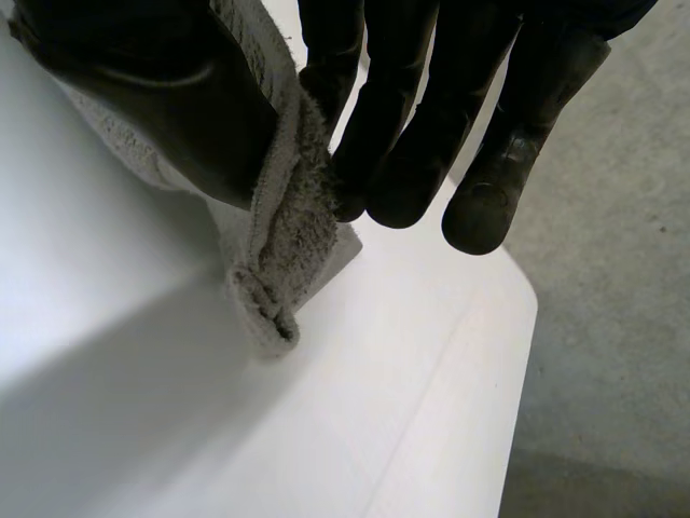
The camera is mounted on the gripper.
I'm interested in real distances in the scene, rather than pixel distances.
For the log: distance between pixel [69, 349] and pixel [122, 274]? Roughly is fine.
55 mm

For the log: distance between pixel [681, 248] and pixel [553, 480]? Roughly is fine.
566 mm

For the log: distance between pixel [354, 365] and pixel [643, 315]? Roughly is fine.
583 mm

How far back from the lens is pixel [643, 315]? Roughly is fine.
691 mm

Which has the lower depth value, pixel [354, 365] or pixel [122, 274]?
Pixel [122, 274]

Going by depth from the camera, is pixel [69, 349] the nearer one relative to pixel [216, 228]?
Yes

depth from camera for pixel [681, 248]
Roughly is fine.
630 mm

